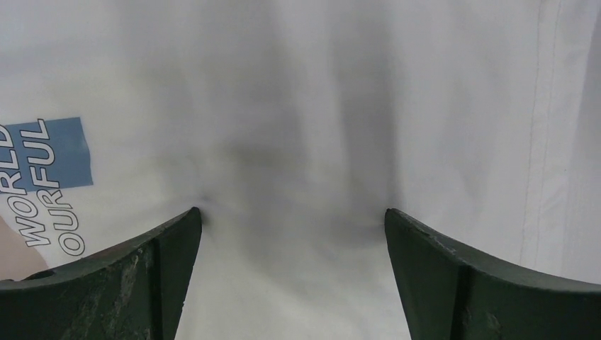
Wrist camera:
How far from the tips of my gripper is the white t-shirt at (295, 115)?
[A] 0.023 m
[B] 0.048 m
[B]
